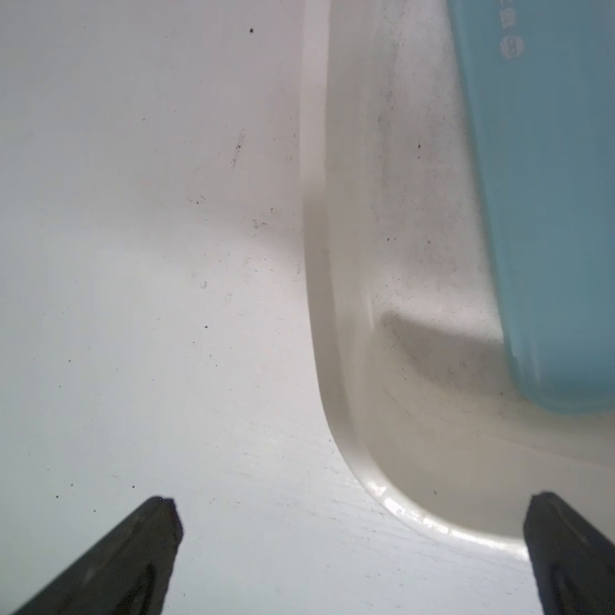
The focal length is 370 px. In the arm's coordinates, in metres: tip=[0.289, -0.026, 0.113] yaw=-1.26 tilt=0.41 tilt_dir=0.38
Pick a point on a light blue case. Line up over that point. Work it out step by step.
Light blue case: at (545, 38)
Where the gripper would land: (362, 391)
Offset right in the picture ≈ 0.085 m
Offset up in the picture ≈ 0.160 m
Picture right, in the arm's axes = (cos(yaw), sin(yaw)) = (cos(-1.26), sin(-1.26)) = (0.306, -0.952)
Picture up, in the arm's axes = (-sin(yaw), cos(yaw)) = (0.952, 0.306)
Move = offset right · picture right + offset up · picture up = 0.085 · (0.306, -0.952) + 0.160 · (0.952, 0.306) = (0.178, -0.032) m
Target = tip + move = (0.289, -0.026) + (0.178, -0.032) = (0.467, -0.058) m
Distance to move = √(0.178² + (-0.032)²) = 0.181 m
Lined up before moving (within 0.02 m)? 0.181 ≥ 0.02, so no
